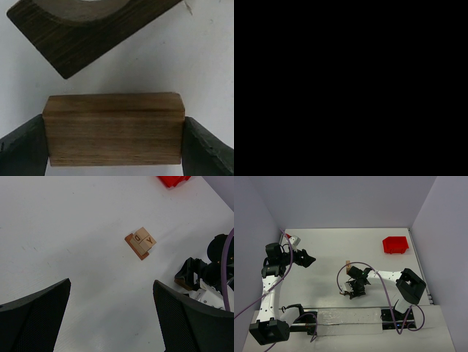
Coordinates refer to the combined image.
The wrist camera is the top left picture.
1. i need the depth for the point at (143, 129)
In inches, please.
5.3 in
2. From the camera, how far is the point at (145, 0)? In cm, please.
9.7 cm
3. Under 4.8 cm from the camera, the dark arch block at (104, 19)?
no
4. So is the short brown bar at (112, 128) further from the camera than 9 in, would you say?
no
